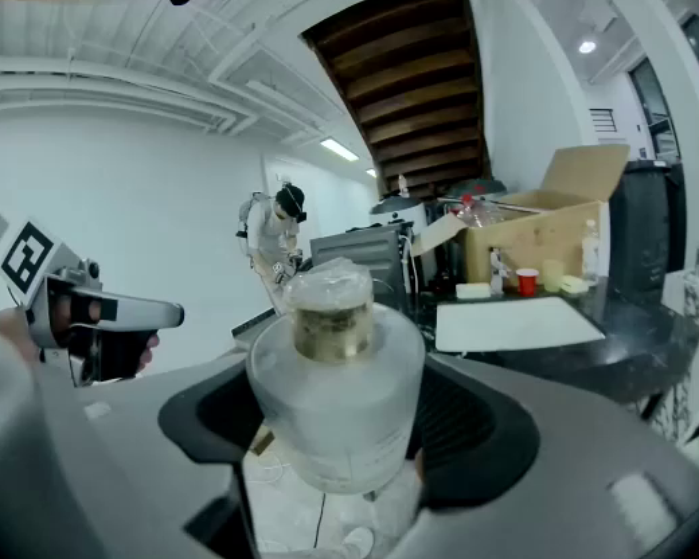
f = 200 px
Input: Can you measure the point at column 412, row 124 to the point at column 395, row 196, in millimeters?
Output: About 890 millimeters, straight-line.
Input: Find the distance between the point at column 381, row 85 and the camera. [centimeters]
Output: 130.4 centimeters or so.
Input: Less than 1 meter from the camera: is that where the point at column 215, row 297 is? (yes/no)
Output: no
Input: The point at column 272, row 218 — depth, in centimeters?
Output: Approximately 153.9 centimeters.
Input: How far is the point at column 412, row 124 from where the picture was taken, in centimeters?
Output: 171.2 centimeters from the camera.
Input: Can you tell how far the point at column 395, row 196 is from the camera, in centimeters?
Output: About 173.4 centimeters from the camera.
